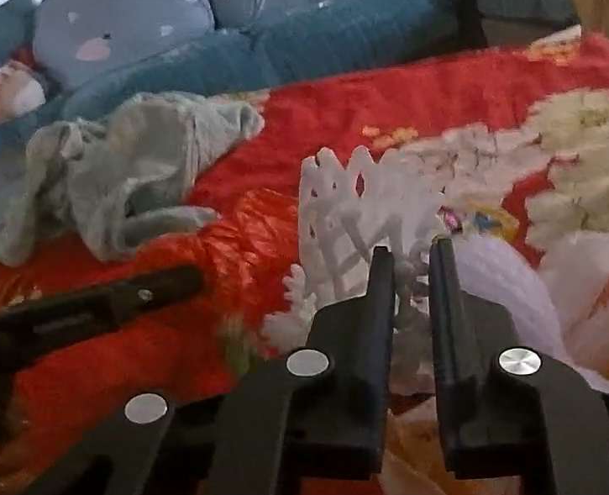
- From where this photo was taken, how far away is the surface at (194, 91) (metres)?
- Around 1.958 m.
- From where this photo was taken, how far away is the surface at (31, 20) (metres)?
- Around 2.390 m.
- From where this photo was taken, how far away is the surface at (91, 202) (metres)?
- Around 0.530 m.
